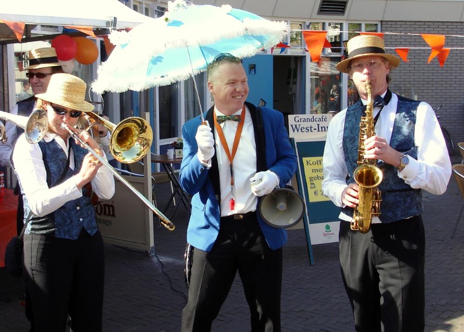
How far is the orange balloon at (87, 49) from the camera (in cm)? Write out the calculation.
Edges: (85, 37), (85, 64)
True span ~ 30.2 cm
Span in the image = 64 - 37 = 27 px
Focal length ~ 530 px
Distance from the camera = focal length * true span / span in the image = 530 * 30.2 / 27 = 592.8 cm
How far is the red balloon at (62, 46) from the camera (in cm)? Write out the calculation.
Edges: (64, 34), (64, 61)
True span ~ 25.8 cm
Span in the image = 61 - 34 = 27 px
Distance from the camera = focal length * true span / span in the image = 530 * 25.8 / 27 = 506.4 cm
